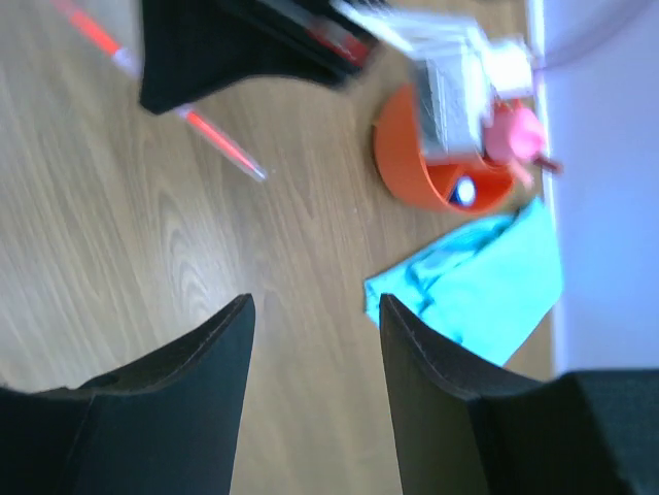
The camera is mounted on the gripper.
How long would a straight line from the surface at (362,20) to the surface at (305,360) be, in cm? about 36.3 centimeters
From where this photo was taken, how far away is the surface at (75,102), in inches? about 12.5 inches
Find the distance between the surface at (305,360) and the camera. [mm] about 443 millimeters
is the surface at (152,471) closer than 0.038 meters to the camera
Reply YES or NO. NO
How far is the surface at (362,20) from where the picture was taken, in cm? about 14.7 centimeters
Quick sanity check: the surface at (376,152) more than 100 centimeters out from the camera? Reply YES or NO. NO
